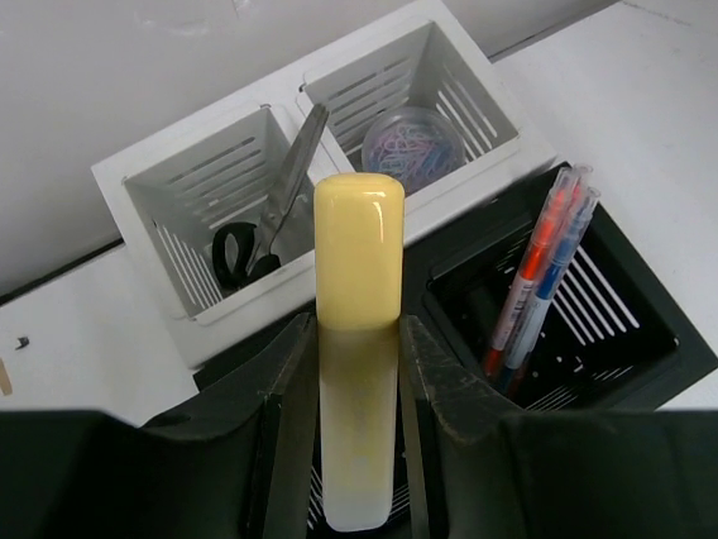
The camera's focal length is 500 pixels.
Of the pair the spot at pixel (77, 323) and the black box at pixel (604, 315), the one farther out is the spot at pixel (77, 323).
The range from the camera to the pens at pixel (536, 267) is 8.6 inches.
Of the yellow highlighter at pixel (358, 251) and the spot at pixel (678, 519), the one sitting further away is the yellow highlighter at pixel (358, 251).
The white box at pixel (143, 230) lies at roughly 8.7 inches from the camera.
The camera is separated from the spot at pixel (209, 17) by 10.9 inches.
